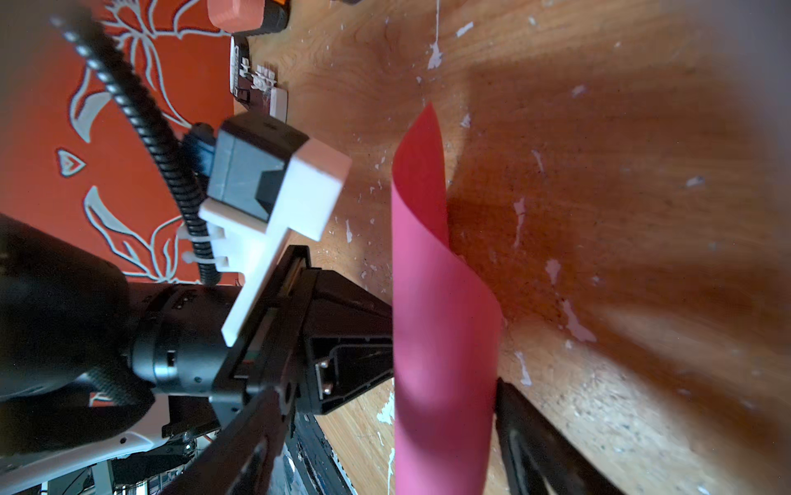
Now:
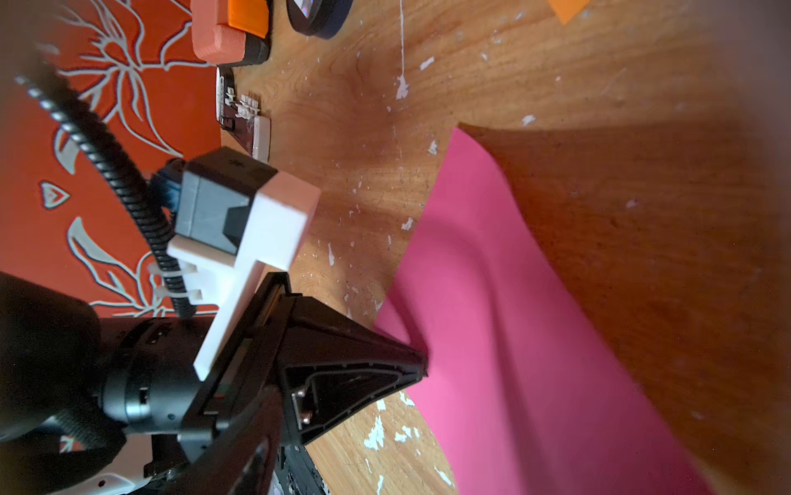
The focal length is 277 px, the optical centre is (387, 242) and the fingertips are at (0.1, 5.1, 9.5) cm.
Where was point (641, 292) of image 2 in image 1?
[696, 275]
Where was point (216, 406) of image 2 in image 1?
[246, 371]
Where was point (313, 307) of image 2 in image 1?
[336, 281]
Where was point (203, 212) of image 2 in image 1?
[237, 175]
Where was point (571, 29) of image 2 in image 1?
out of view
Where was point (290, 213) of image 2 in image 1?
[325, 180]
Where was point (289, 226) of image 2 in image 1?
[323, 193]
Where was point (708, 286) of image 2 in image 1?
[777, 270]
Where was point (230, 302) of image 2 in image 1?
[259, 270]
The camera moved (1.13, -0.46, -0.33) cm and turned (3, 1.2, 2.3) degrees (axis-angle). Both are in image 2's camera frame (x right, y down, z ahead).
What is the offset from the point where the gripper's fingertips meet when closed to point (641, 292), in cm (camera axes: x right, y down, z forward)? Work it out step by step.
In image 1: (696, 275)
Lens distortion: small
With the camera's turn undone = (696, 275) rotated by (-3, -1.2, -2.3) degrees = (687, 277)
Shift in x = 687 - 641 = 46 px
Pixels from centre = 687 - 387 = 300 px
Depth = (focal length * move right - pixels from centre * move ahead) / shift = (277 * 1.13 - 300 * (-0.33)) / 46 = (313.01 - (-99)) / 46 = 412.01 / 46 = 9.0 cm
Right of the camera = (x - centre x) * depth / focal length = (641 - 387) * 9.0 / 277 = 8.3 cm
Down from the camera = (y - centre y) * depth / focal length = (292 - 242) * 9.0 / 277 = 1.6 cm
Offset = (right, down, depth) - fingertips = (8.3, 1.6, 9.0) - (0.1, 5.1, 9.5) = (8.2, -3.5, -0.5) cm
Between the fingers? no
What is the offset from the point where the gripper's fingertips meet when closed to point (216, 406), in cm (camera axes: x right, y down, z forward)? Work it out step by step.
In image 1: (246, 371)
Lens distortion: small
With the camera's turn undone = (246, 371) rotated by (-3, -1.2, -2.3) degrees = (240, 397)
Shift in x = 240 - 216 = 24 px
Pixels from centre = 240 - 387 = -147 px
Depth = (focal length * move right - pixels from centre * move ahead) / shift = (277 * 1.13 - (-147) * (-0.33)) / 24 = (313.01 - 48.51) / 24 = 264.5 / 24 = 11.0 cm
Right of the camera: about -6.8 cm
Down from the camera: about 6.1 cm
Offset = (right, down, depth) - fingertips = (-6.8, 6.1, 11.0) - (0.1, 5.1, 9.5) = (-6.9, 1.0, 1.5) cm
Between the fingers? no
